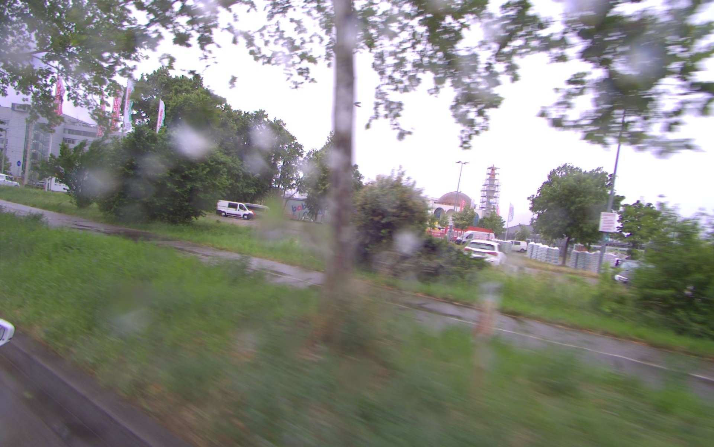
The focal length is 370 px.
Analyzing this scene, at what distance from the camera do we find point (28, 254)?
537 cm

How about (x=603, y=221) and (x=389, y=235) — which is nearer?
(x=389, y=235)

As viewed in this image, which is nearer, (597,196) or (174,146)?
(174,146)

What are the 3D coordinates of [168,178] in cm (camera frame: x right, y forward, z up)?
(-991, 1913, 278)

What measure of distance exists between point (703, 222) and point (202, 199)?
1884 centimetres

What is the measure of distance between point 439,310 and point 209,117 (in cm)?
579

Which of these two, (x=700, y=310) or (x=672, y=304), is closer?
(x=700, y=310)

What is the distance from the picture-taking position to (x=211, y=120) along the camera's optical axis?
6.41 metres

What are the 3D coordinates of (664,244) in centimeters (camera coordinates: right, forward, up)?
(757, 908, -25)

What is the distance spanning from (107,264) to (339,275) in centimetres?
402

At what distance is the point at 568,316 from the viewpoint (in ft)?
26.8

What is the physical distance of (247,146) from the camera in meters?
79.8

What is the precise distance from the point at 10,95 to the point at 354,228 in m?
25.7

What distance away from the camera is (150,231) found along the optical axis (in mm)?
16864

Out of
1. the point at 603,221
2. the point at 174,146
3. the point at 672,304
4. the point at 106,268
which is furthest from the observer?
the point at 603,221

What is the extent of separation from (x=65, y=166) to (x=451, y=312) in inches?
980

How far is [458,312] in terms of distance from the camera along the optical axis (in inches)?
314

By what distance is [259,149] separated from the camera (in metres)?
77.7

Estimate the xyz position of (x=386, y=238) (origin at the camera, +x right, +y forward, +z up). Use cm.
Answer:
(86, 1134, -16)

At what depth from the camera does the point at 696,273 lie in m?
7.84

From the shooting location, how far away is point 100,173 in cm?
2325

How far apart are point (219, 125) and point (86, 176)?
23586 mm

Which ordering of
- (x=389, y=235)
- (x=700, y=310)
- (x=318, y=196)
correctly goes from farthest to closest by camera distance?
1. (x=318, y=196)
2. (x=389, y=235)
3. (x=700, y=310)
